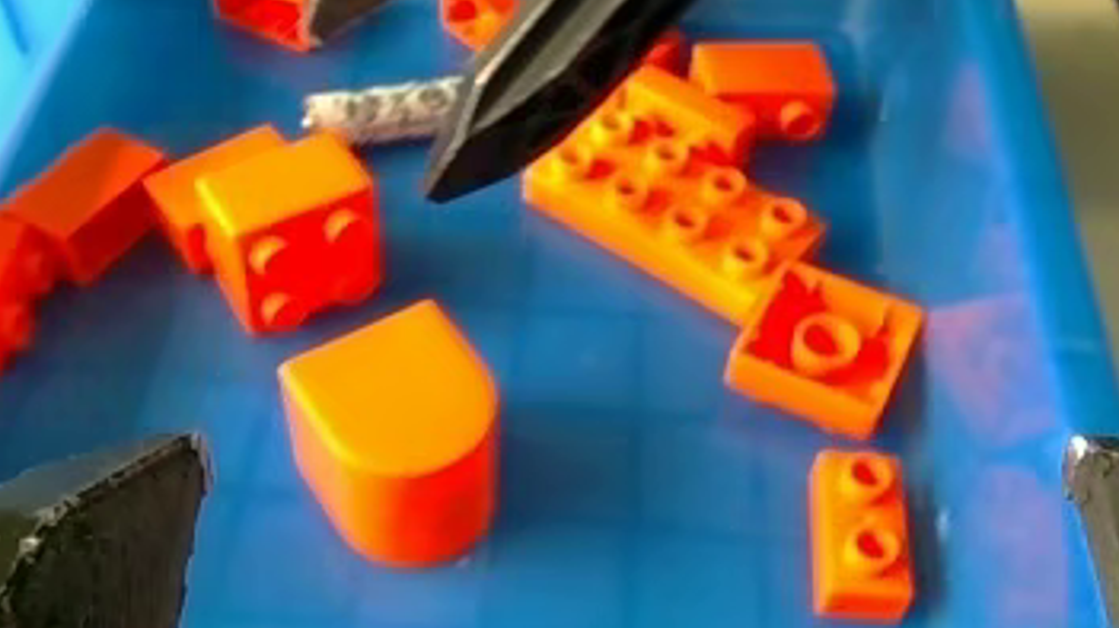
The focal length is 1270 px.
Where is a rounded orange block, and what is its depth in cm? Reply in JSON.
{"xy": [393, 400], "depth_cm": 20.9}
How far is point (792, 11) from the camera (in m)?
0.323
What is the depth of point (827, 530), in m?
0.220
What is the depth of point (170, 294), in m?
0.259
